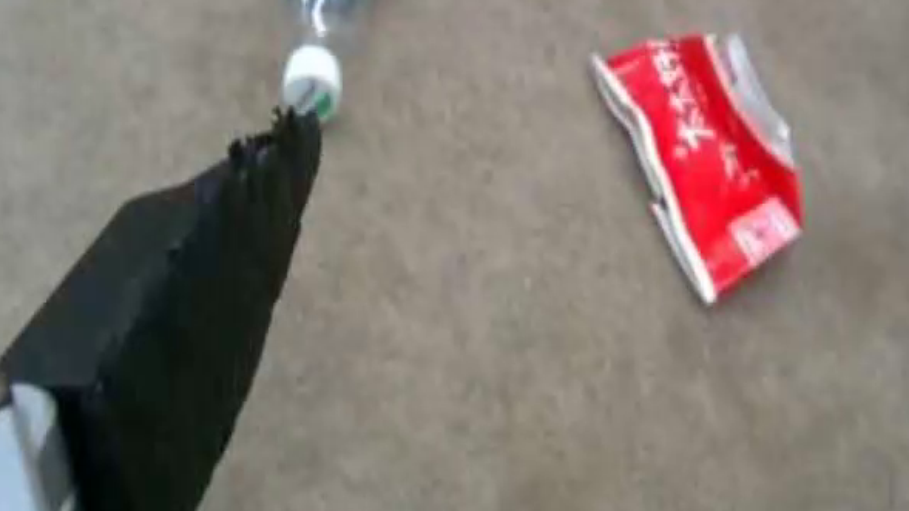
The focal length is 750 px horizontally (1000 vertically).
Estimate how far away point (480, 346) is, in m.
0.37
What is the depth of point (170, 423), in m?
0.08
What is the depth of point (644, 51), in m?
0.51
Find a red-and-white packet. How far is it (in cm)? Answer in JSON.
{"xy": [712, 139], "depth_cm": 48.0}
